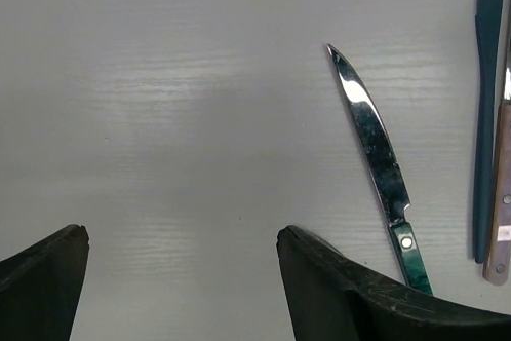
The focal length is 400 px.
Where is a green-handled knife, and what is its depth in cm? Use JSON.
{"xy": [377, 153], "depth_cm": 24.8}
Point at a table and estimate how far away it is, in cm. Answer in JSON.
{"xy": [123, 86], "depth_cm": 24.5}
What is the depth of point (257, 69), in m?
0.241
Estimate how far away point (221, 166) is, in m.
0.254
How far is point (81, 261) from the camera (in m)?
0.141
